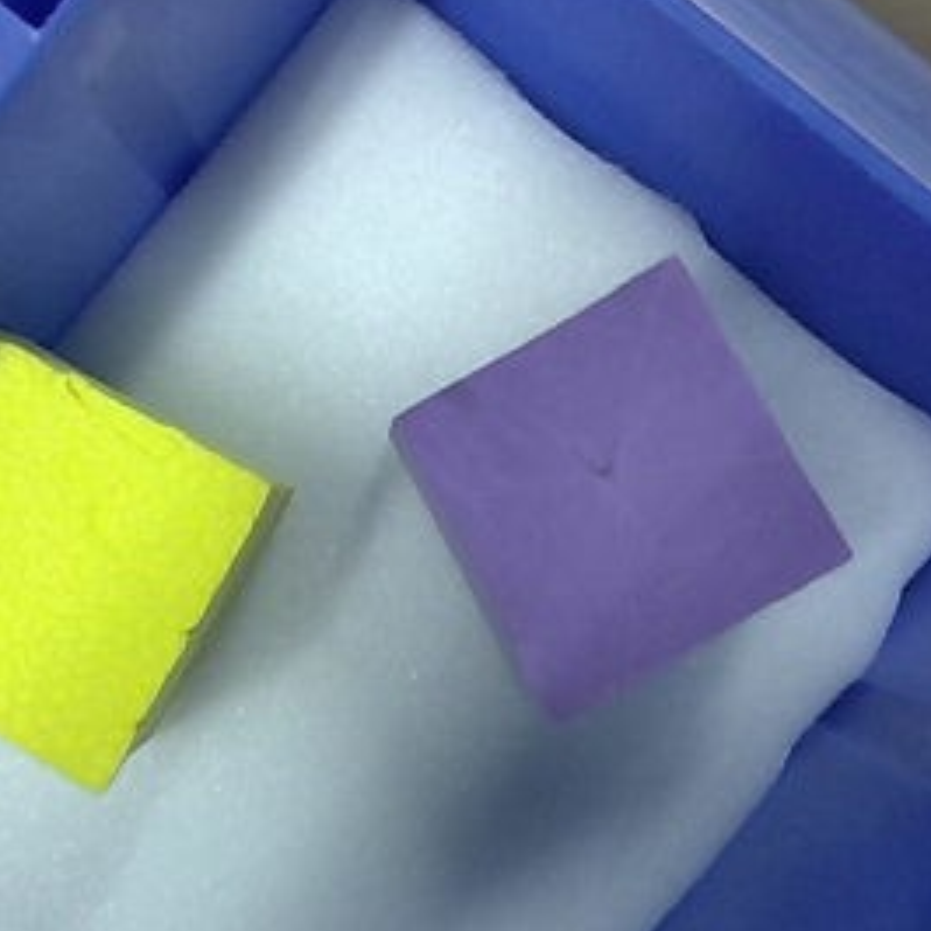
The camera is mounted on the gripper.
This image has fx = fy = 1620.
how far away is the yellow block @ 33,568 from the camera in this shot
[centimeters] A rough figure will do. I'd say 27 cm.
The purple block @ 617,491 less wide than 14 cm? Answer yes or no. Yes
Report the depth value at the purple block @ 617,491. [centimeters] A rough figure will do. Looks like 28 cm.
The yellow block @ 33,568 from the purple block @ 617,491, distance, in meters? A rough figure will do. 0.10 m or so.
